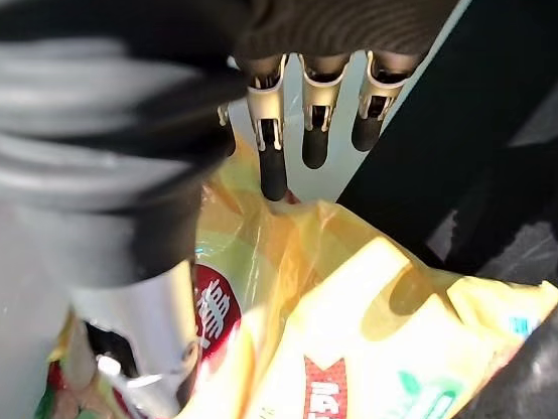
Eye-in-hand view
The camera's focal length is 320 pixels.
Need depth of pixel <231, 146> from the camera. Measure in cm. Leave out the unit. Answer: 6.4
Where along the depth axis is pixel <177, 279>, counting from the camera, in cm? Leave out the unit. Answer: 6.8
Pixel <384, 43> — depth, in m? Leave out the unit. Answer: 0.079
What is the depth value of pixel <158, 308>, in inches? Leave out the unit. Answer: 2.6
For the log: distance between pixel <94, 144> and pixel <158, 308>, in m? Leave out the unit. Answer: 0.036
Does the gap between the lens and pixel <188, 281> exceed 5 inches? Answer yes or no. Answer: No
